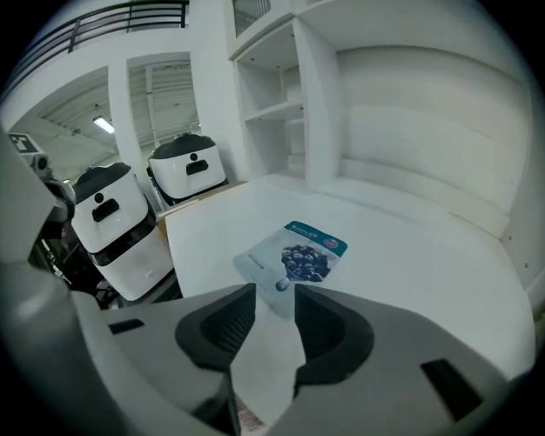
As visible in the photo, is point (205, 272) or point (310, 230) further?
point (310, 230)

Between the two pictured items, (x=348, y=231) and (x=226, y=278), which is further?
(x=348, y=231)

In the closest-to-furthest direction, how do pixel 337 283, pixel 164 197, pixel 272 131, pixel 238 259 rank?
pixel 337 283 → pixel 238 259 → pixel 272 131 → pixel 164 197

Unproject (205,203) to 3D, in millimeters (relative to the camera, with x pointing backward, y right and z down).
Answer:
(-413, -227, -50)

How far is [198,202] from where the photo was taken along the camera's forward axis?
0.43m

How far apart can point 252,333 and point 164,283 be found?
1.06m

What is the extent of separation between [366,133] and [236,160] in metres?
0.94

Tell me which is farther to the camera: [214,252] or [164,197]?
[164,197]

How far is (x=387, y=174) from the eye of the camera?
351 mm

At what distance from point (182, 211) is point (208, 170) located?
2.142 feet

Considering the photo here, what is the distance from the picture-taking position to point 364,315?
50 mm

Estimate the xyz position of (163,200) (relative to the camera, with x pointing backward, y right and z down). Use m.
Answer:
(-0.840, -0.842, -0.137)

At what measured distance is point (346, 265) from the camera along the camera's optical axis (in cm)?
16.3

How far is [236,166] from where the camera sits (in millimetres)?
1060

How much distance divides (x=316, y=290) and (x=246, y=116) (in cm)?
55.8

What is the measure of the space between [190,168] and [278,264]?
37.32 inches

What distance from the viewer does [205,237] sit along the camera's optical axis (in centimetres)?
25.3

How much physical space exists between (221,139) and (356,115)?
109.9cm

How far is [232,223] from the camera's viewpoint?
0.29 m

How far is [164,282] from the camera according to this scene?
745 millimetres

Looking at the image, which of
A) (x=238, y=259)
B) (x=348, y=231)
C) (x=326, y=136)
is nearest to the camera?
(x=238, y=259)

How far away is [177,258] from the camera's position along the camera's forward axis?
205mm

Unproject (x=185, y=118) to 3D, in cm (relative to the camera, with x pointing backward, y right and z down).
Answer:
(-361.7, -314.6, -363.4)
